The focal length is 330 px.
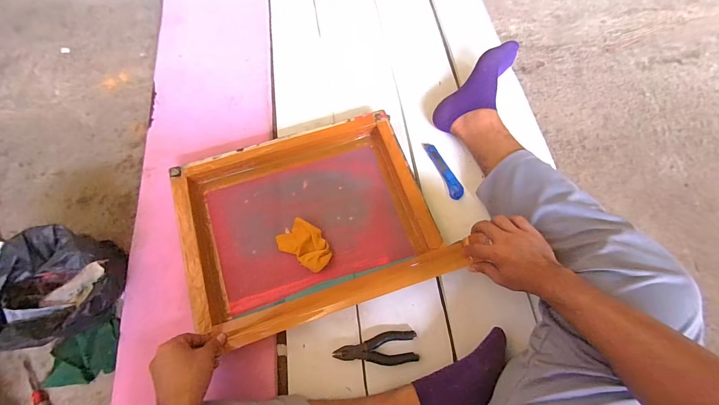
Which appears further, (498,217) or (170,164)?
(170,164)

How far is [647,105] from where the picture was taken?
30.40 inches

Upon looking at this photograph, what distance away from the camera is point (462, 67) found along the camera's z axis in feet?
2.609

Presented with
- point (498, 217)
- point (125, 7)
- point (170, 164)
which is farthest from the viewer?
point (125, 7)

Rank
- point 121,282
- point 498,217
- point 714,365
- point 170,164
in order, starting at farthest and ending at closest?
point 170,164, point 121,282, point 498,217, point 714,365

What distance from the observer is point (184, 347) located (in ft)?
1.521

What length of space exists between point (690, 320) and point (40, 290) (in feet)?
3.125

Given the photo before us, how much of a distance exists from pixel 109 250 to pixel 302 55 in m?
0.593

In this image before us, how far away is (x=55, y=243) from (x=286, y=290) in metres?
0.364

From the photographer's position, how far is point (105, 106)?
0.767 metres

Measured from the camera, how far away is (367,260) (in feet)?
2.080

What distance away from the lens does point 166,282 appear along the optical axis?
2.020ft

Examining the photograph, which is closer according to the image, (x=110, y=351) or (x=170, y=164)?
(x=110, y=351)

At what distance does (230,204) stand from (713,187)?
3.343ft

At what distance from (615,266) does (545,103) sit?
465 millimetres

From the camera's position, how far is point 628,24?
2.834ft

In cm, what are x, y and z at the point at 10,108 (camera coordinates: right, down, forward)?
(-79.6, -21.5, 74.7)

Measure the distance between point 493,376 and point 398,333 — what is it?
166 millimetres

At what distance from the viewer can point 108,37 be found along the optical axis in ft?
2.738

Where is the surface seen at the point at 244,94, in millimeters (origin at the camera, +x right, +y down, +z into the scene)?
(-270, -253, 767)

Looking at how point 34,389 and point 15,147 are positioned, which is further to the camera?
point 15,147

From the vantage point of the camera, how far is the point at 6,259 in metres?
0.489

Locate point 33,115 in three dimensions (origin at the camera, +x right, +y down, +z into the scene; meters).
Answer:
(-0.741, -0.196, 0.744)
